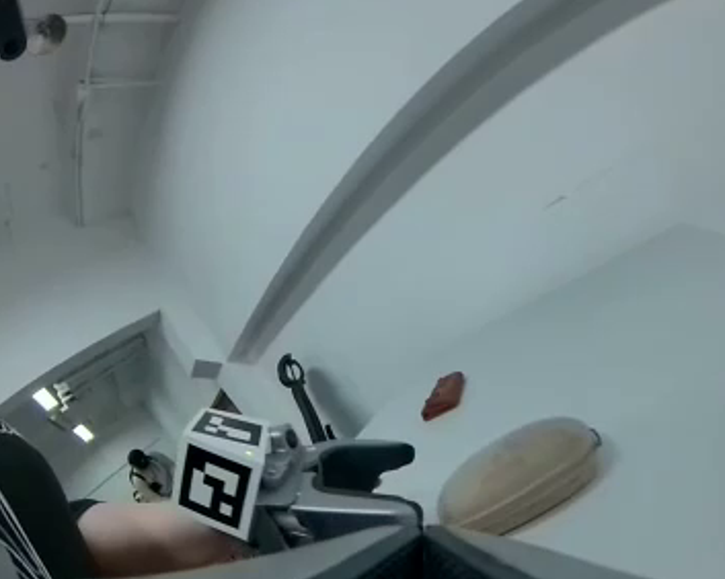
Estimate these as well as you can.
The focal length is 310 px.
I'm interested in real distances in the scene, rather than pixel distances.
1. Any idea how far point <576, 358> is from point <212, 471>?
48.9cm
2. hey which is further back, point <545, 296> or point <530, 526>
Point <545, 296>
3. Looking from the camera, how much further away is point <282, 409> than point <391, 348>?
69.4cm
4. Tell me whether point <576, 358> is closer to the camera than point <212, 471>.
No
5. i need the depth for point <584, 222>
79.7cm
